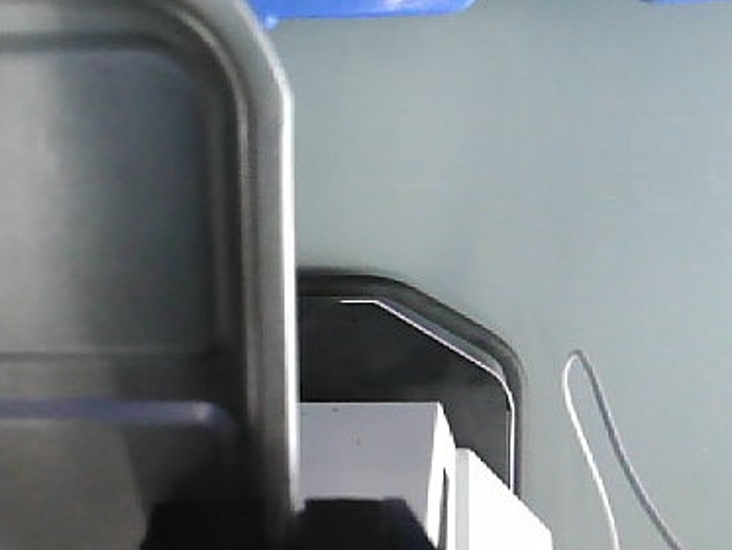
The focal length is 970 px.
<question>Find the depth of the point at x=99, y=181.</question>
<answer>about 11.6 cm</answer>
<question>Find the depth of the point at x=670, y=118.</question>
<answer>about 93.7 cm</answer>
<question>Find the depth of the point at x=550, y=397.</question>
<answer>about 99.9 cm</answer>
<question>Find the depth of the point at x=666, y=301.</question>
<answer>about 96.5 cm</answer>
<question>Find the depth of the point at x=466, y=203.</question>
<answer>about 95.5 cm</answer>
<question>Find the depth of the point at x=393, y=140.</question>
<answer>about 97.3 cm</answer>
